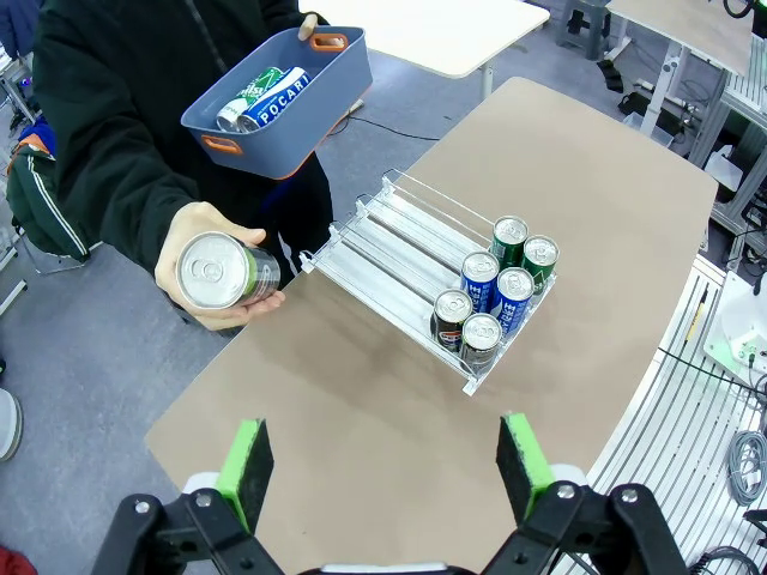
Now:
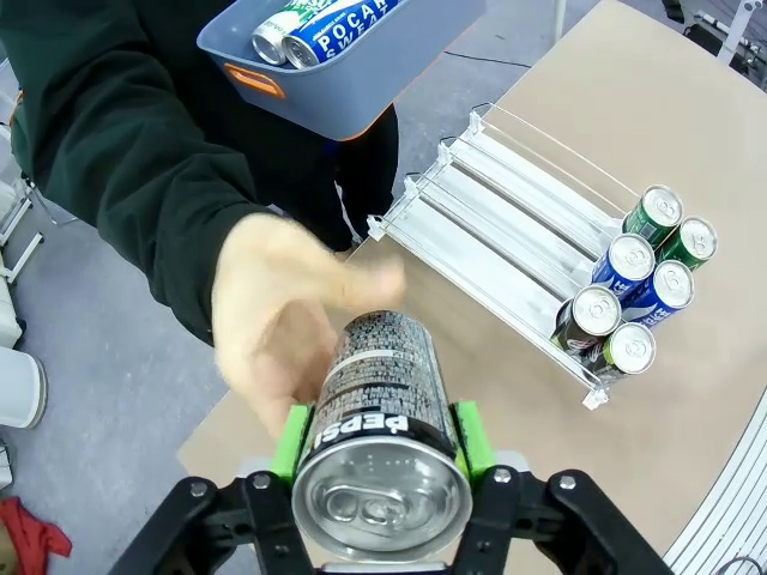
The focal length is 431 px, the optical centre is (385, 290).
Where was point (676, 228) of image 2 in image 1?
[521, 245]
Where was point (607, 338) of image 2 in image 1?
[461, 325]
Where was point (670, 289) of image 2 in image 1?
[512, 287]
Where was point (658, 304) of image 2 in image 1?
[503, 300]
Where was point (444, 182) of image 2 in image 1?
[360, 230]
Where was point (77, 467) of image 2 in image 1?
[47, 499]
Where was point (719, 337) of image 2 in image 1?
[589, 338]
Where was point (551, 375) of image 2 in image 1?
[437, 369]
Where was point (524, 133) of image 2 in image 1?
[425, 191]
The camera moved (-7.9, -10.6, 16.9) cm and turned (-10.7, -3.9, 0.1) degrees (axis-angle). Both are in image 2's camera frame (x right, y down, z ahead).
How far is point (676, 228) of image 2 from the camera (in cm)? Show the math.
In image 1: (521, 245)
Lens distortion: too large to triangulate
Depth by eye ≈ 39.5 cm
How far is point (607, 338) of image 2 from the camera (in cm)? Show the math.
In image 1: (461, 325)
Lens distortion: too large to triangulate
Depth by eye ≈ 39.4 cm
